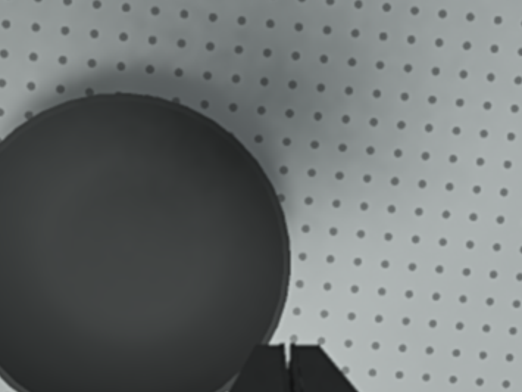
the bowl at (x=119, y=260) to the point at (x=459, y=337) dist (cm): 16.0
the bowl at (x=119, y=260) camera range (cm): 20.2
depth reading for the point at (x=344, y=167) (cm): 21.1
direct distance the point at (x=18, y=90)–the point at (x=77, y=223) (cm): 6.4
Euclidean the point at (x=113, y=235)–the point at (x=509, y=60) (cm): 19.3
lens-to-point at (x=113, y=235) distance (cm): 20.1
